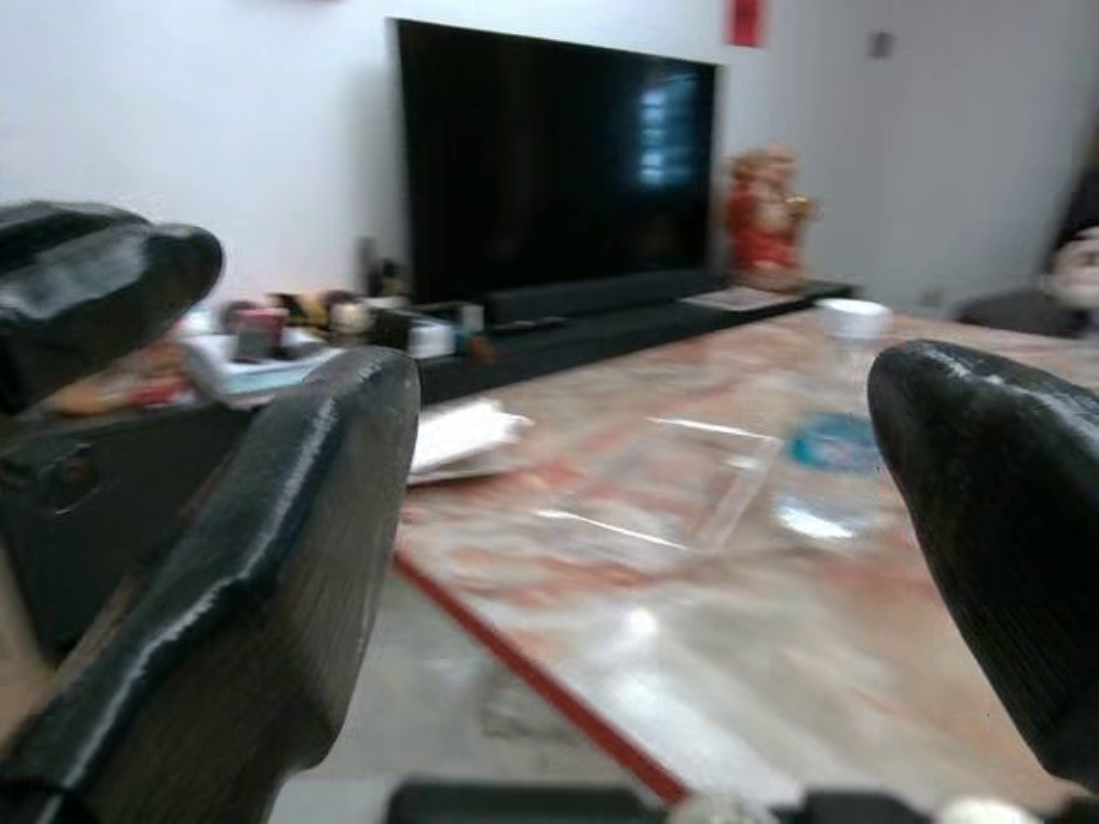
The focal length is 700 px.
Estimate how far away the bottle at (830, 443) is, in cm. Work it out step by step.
True size ≈ 14.1 cm
Edges: (827, 547), (835, 300)
Apparent size = √((835 − 827)² + (547 − 300)²) = 247 px
Depth = focal length × true size / apparent size = 700 × 14.1 / 247 = 40.0 cm
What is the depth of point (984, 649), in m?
0.078
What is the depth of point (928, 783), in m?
0.247
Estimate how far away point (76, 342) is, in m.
0.137
